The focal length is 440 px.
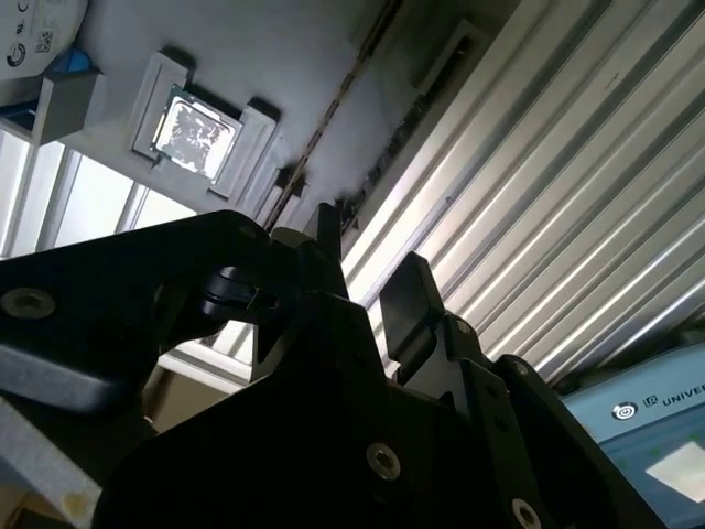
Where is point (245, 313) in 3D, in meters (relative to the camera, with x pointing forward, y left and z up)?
(0.101, 0.025, -0.012)

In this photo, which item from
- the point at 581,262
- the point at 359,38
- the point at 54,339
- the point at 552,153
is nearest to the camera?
the point at 54,339

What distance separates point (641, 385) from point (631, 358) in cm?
3.5

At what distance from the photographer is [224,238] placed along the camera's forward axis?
0.328ft

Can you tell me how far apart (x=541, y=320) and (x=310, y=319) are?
0.841ft

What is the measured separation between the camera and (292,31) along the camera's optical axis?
207mm

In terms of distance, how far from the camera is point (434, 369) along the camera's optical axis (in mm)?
108

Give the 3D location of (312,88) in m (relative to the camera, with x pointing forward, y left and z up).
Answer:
(0.220, 0.020, 0.089)

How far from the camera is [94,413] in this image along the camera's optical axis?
0.207 ft

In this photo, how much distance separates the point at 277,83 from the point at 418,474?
20.1 cm

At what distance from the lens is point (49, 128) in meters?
0.199

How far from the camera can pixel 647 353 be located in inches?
12.53

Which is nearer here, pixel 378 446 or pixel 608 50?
pixel 378 446

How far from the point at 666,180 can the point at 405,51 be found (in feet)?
0.565

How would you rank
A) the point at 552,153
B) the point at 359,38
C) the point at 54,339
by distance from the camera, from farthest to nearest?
the point at 552,153 > the point at 359,38 > the point at 54,339

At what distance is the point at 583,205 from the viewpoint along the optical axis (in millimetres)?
260

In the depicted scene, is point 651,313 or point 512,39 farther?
point 651,313

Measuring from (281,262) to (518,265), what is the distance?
21.6cm

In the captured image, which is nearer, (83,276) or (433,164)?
(83,276)

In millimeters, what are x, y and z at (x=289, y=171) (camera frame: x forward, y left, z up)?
(240, 34, 51)

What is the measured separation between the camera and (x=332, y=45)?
0.690 feet

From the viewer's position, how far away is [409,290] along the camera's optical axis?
137mm

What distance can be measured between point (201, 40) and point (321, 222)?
0.447ft
